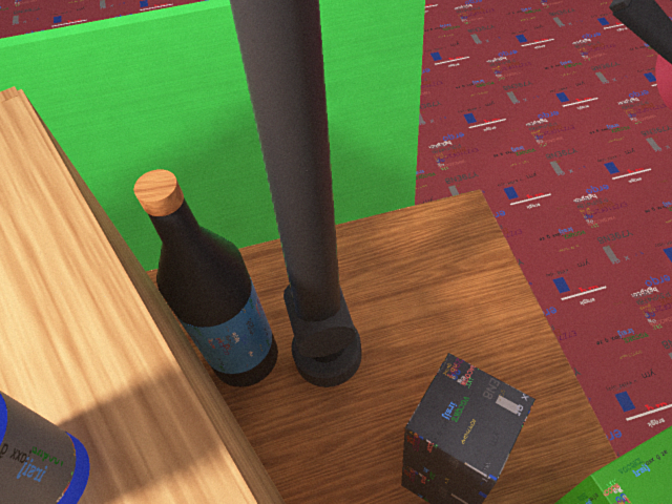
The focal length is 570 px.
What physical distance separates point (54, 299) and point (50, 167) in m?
0.11

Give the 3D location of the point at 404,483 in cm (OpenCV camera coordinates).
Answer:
(6.7, 22.7, 55.9)

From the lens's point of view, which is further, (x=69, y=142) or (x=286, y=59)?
(x=69, y=142)

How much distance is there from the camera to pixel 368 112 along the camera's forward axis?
99.9cm

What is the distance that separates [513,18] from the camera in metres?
2.27

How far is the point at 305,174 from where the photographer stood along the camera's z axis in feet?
1.22

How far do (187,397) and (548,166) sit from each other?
1.74m

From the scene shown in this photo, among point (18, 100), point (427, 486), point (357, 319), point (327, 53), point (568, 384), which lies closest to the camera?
point (18, 100)

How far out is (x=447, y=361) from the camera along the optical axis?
0.44 metres

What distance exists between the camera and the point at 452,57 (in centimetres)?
216.4

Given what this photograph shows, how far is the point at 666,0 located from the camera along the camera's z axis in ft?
7.44

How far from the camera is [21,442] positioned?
239 mm

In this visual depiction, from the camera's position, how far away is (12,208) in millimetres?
391

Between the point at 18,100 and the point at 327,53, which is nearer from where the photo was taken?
the point at 18,100

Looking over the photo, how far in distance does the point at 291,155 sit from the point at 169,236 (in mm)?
142

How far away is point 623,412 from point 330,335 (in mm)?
1140

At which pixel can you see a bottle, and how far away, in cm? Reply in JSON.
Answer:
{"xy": [208, 287], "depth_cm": 48.7}

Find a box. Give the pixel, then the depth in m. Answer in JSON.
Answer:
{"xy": [461, 435], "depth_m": 0.407}

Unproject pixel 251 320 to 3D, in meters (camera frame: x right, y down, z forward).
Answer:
(-0.081, 0.066, 0.558)
